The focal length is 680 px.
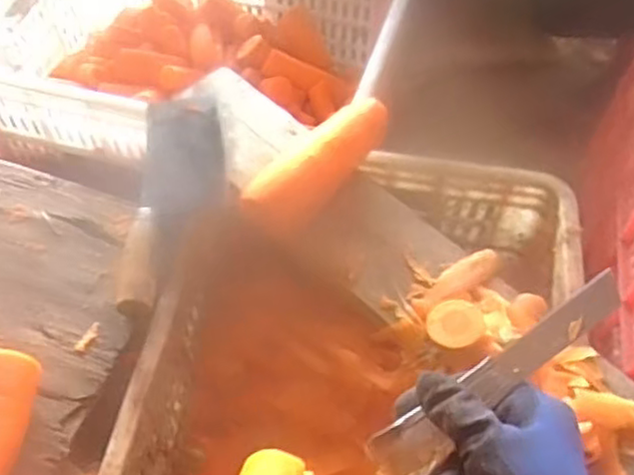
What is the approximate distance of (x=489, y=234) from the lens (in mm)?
734

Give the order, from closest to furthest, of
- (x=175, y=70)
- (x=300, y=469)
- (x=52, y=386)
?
1. (x=300, y=469)
2. (x=52, y=386)
3. (x=175, y=70)

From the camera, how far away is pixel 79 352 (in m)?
0.55

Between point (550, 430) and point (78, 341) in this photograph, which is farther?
point (78, 341)

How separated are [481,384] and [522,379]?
0.02 meters

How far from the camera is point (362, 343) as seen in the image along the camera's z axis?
2.259 feet

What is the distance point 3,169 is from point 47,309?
17.5 cm

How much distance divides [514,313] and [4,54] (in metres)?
0.74

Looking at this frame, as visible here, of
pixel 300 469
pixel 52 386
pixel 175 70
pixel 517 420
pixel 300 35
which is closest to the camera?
pixel 300 469

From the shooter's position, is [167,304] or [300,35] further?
[300,35]

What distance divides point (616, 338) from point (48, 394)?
0.55 m

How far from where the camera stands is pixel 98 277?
1.941 feet

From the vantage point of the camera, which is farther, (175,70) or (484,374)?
(175,70)

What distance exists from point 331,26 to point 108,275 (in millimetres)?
557

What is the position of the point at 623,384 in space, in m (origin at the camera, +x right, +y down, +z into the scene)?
(0.230, 0.111, 0.522)

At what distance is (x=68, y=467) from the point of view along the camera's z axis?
50.2cm

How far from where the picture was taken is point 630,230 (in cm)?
72.3

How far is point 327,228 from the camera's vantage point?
1.939 ft

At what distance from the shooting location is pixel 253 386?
63.2 cm

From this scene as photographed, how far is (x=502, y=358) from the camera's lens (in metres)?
0.40

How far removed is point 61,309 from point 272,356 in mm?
209

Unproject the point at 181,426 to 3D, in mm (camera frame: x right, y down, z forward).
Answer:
(-128, 178, 637)

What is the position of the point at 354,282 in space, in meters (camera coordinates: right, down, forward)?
(0.032, 0.038, 0.575)
